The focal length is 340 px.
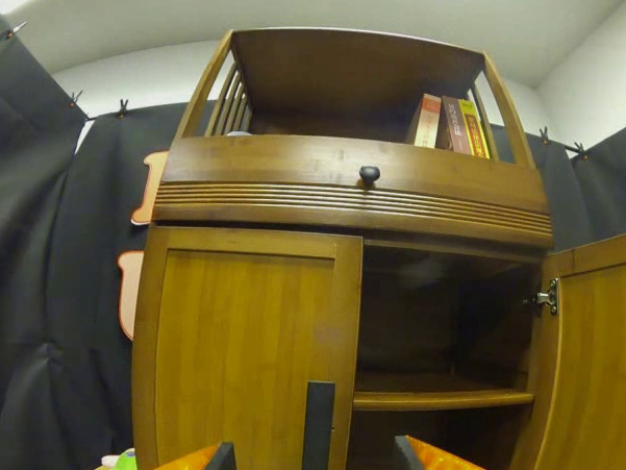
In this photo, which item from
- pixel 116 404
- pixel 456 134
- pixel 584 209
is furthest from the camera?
pixel 584 209

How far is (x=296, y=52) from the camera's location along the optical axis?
710mm

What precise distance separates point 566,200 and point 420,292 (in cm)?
91.0

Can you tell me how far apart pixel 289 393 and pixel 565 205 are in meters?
1.299

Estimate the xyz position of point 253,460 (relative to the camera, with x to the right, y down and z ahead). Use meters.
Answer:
(-0.072, 0.295, 0.302)

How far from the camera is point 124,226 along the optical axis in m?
0.944

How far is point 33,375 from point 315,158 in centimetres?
96.9

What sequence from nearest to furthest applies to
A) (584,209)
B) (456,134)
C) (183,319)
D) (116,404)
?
1. (183,319)
2. (456,134)
3. (116,404)
4. (584,209)

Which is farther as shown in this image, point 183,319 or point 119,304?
point 119,304

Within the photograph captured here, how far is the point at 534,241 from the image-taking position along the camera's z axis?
0.377 meters

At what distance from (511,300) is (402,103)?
25.65 inches

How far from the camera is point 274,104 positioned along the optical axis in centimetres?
90.1

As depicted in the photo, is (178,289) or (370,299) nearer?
(178,289)

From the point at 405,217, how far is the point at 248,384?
293 millimetres

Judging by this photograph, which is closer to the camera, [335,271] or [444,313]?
[335,271]

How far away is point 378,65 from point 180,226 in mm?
655

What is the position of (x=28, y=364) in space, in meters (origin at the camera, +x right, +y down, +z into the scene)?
(-0.807, 0.356, 0.611)

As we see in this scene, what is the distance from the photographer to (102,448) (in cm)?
70.2

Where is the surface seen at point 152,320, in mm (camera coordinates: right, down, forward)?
(-194, 109, 354)

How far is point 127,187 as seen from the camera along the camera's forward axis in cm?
99.1

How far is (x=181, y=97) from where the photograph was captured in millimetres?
1230

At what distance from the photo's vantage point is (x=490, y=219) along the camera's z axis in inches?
15.60

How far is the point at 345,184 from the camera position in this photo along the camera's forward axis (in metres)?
0.420
